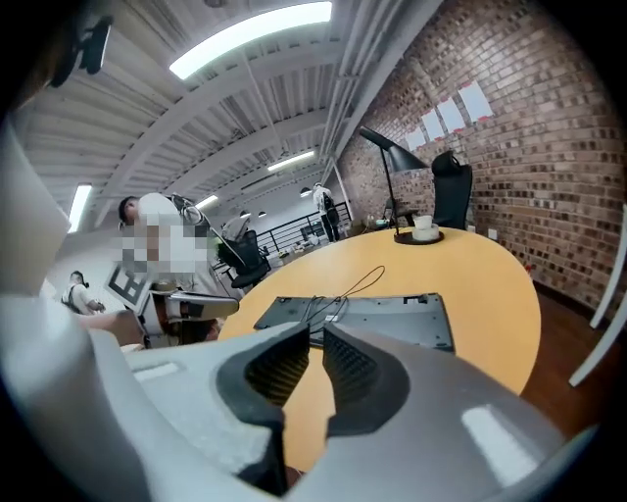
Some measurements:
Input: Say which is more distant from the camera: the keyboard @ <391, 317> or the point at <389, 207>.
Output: The point at <389, 207>
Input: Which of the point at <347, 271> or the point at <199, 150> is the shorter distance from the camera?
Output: The point at <347, 271>
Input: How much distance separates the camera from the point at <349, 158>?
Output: Approximately 3.64 m
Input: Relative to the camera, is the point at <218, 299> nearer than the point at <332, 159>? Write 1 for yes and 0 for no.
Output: 1
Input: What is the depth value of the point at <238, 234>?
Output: Approximately 2.07 m
